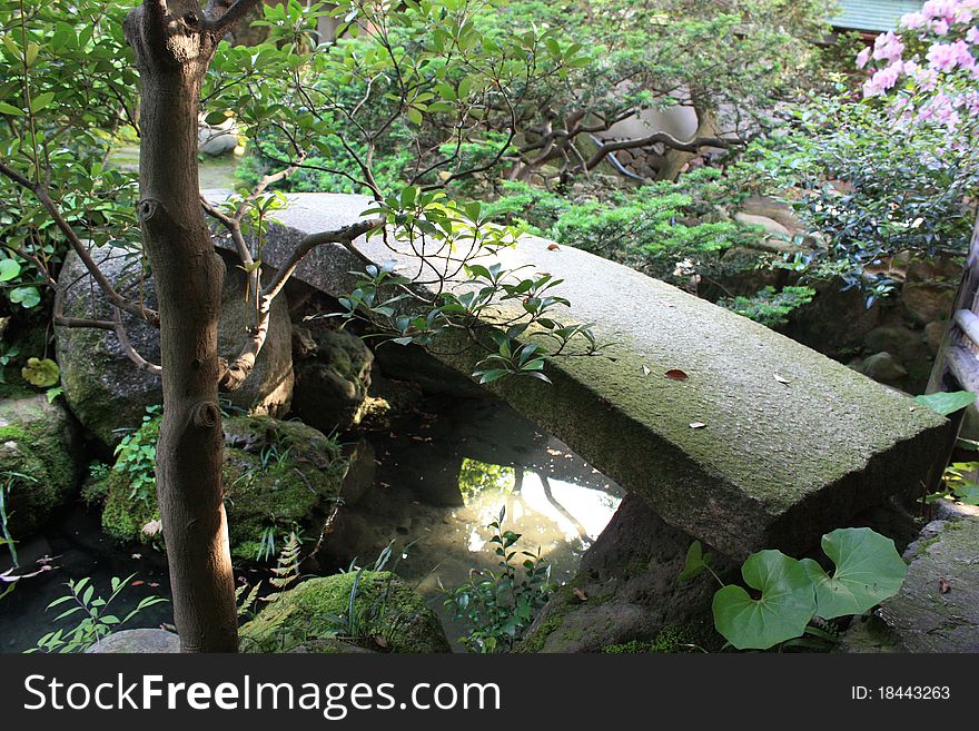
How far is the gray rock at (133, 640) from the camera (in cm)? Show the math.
Endpoints: (86, 649), (181, 649)
True span ≈ 28.7 cm
Span in pixels = 181 - 86 = 95 px
Focal length ≈ 710 px
Depth = focal length * true span / span in pixels = 710 * 28.7 / 95 = 214.5 cm
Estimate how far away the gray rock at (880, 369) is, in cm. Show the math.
Endpoints: (860, 370), (905, 370)
True span ≈ 30.5 cm
Span in pixels = 905 - 860 = 45 px
Depth = focal length * true span / span in pixels = 710 * 30.5 / 45 = 481.2 cm
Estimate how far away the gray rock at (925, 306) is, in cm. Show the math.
Endpoints: (900, 298), (954, 298)
True span ≈ 35.9 cm
Span in pixels = 954 - 900 = 54 px
Depth = focal length * true span / span in pixels = 710 * 35.9 / 54 = 472.0 cm
